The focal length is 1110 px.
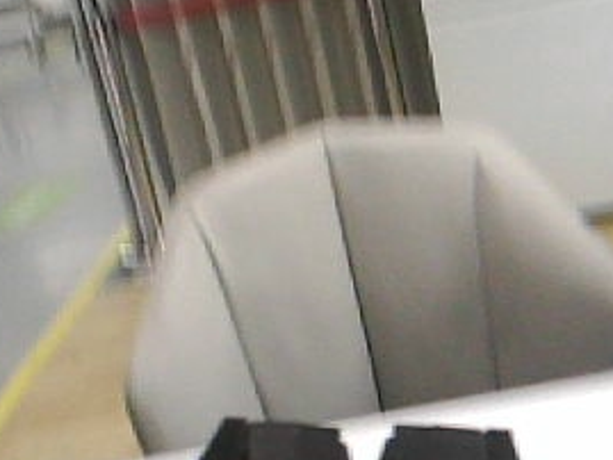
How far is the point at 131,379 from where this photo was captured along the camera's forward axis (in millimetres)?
1051

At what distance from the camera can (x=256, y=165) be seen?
1.170 meters

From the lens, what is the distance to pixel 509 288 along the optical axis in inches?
43.21

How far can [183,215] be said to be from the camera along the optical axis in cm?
115.1

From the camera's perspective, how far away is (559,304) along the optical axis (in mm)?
1065

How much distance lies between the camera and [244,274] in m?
1.132

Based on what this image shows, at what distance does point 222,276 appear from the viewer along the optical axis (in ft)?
3.690

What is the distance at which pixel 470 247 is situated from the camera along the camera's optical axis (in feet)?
3.674

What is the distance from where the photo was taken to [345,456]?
10.8cm

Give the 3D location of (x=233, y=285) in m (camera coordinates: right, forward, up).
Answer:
(-0.073, 1.126, -0.056)
